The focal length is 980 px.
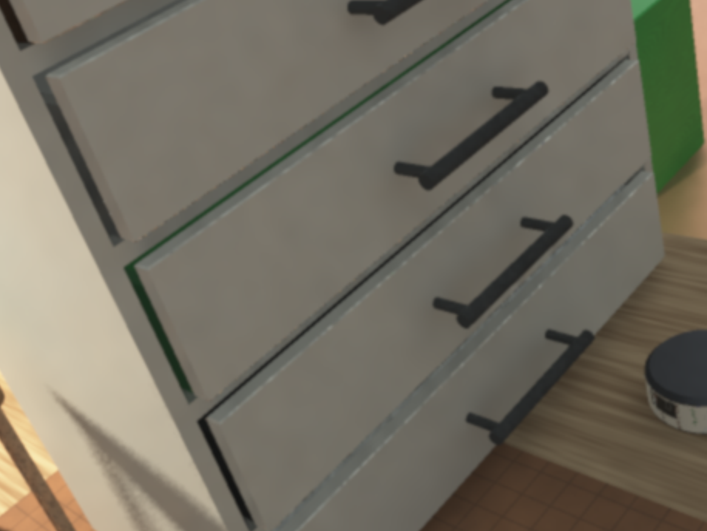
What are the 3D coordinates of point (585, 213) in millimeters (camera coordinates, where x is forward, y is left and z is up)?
(758, -180, 40)

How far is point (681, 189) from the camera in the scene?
2.170 m

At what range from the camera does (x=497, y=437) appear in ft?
2.188

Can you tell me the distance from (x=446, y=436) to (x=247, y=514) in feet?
0.533

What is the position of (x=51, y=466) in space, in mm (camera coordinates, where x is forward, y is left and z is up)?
(882, 271, -181)

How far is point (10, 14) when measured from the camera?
429 millimetres

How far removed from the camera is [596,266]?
0.785 meters

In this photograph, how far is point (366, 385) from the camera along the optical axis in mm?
610

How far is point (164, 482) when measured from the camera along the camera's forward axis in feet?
1.948

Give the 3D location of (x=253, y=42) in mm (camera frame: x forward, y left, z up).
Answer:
(498, 50, 113)

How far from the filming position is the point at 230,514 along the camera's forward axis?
22.20 inches

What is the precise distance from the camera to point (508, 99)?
660 millimetres

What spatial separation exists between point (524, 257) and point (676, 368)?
0.520 feet

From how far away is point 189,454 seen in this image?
1.754 feet
